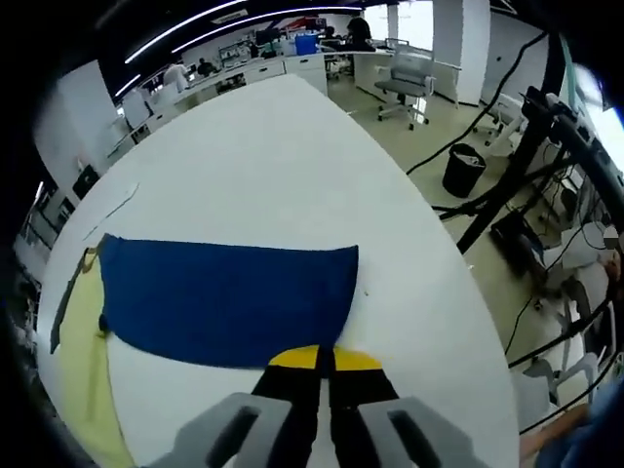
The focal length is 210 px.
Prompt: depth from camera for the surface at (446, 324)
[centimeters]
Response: About 13.0 cm.

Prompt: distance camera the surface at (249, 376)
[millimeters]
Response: About 126 mm.

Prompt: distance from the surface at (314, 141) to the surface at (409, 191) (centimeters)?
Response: About 15.8 cm.

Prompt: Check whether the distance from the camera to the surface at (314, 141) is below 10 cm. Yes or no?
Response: No.

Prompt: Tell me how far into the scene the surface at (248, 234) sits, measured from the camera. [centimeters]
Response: About 19.3 cm.

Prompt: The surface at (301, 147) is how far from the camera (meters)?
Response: About 0.264 m.

